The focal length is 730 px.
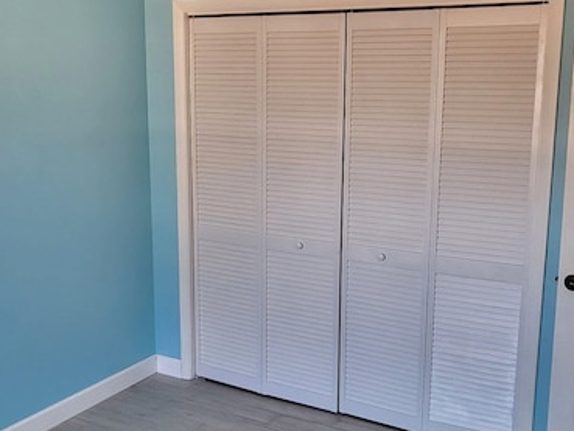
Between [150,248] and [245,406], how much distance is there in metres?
1.01

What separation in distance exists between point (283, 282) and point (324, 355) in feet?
1.38

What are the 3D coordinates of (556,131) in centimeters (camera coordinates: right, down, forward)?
(106, -33, 295)

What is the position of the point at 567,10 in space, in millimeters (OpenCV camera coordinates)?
(1074, -788, 2876)

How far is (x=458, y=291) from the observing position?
3.30m

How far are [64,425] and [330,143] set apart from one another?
1884 mm

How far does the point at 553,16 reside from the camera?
9.51ft

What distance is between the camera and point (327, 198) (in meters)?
3.55

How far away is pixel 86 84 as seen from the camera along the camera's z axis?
11.5 feet

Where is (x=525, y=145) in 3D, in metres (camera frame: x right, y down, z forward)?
(0.97, -0.29, 3.04)

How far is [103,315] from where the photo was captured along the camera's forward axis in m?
3.78

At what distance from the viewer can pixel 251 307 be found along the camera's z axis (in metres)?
3.87

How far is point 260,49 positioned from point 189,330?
158 cm

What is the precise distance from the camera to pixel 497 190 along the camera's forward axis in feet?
10.3

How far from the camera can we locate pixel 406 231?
3.37 metres

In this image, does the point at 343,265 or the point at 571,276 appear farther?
the point at 343,265

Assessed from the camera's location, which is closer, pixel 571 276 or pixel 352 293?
pixel 571 276

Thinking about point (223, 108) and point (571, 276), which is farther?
point (223, 108)

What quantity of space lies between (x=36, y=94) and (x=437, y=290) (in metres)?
2.00

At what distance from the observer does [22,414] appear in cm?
336

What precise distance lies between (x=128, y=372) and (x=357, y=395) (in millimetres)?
1259
